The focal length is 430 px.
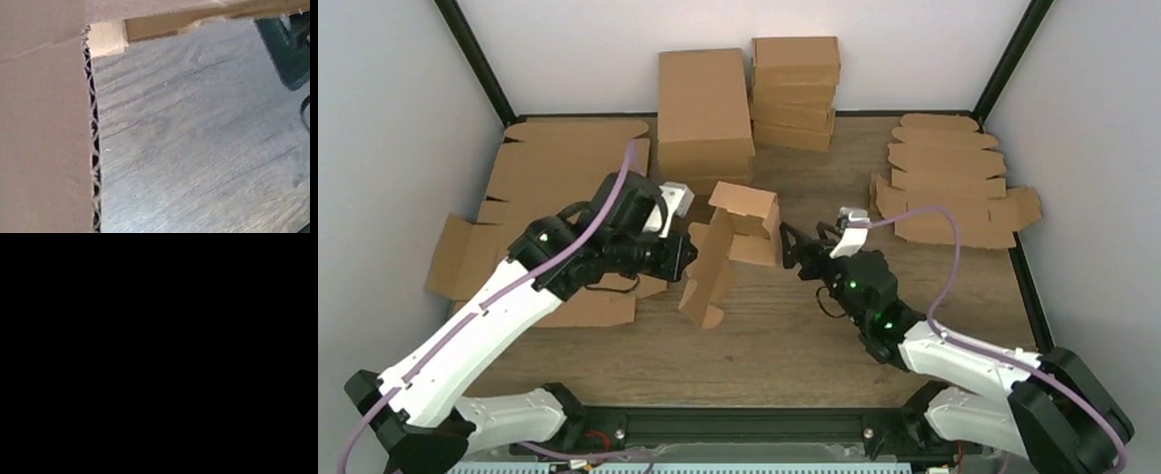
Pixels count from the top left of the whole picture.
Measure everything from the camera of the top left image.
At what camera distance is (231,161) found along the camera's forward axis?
45.1cm

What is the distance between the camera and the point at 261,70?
49.4 cm

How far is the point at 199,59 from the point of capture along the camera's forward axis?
45.4 centimetres

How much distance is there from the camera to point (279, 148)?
486 millimetres

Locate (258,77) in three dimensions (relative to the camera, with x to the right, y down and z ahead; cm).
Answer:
(11.1, -4.2, 49.0)

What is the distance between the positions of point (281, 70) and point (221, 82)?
0.25 meters

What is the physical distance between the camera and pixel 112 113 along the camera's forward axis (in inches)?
15.53

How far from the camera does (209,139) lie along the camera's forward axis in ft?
1.45

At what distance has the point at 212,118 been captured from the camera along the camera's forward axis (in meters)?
0.45

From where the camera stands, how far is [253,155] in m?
0.47

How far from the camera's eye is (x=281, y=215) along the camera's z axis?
0.47m

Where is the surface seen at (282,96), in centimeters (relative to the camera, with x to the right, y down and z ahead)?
(13.8, -2.3, 50.2)

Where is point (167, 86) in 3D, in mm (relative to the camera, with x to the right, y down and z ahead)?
(11, -30, 430)
